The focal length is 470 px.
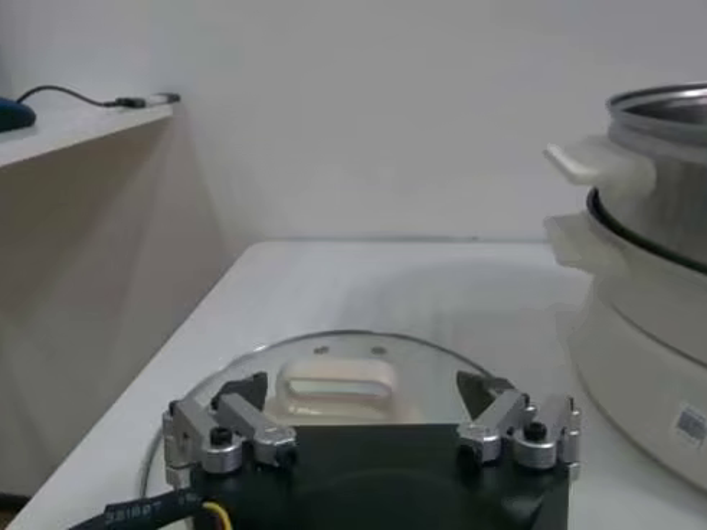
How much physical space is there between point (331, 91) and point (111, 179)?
0.372m

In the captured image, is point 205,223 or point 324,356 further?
point 205,223

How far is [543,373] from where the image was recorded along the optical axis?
0.411 m

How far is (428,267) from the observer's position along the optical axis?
1.999ft

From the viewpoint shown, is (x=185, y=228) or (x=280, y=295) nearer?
(x=280, y=295)

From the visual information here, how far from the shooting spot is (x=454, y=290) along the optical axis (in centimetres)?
55.1

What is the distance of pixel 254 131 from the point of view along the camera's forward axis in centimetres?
66.4

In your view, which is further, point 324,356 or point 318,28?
point 318,28

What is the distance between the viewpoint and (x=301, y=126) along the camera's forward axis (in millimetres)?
652

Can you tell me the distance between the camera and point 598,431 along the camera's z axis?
34.9 cm

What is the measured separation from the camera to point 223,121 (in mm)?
664

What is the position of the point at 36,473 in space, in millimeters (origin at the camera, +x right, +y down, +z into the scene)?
(-728, 477, 1047)

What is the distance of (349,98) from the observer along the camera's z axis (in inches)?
24.76

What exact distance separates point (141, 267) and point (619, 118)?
0.712 meters

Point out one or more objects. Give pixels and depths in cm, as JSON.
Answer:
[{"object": "lid knob", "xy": [334, 391], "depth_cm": 32.3}]

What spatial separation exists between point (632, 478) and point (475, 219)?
0.411m

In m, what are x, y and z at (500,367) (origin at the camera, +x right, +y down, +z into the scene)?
(0.130, 0.091, 0.422)

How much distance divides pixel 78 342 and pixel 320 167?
0.580 meters
